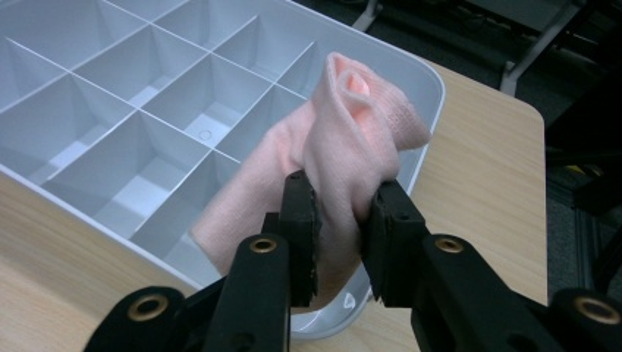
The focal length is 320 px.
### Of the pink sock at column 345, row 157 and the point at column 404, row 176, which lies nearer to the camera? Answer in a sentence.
Comparing the pink sock at column 345, row 157 and the point at column 404, row 176, the smaller distance from the camera belongs to the pink sock at column 345, row 157.

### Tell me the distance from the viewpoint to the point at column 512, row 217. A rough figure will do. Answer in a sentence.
The photo places the point at column 512, row 217 at a depth of 12 in.

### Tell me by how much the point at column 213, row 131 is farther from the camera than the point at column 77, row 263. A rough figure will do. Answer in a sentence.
The depth offset of the point at column 213, row 131 relative to the point at column 77, row 263 is 3 in.

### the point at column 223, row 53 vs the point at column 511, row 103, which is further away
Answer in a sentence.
Checking the point at column 223, row 53 against the point at column 511, row 103, the farther from the camera turns out to be the point at column 511, row 103.

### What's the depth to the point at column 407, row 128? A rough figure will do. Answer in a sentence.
The range from the camera to the point at column 407, row 128 is 4 in.

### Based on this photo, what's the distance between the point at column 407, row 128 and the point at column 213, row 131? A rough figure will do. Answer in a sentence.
The 3D distance between the point at column 407, row 128 and the point at column 213, row 131 comes to 9 in.

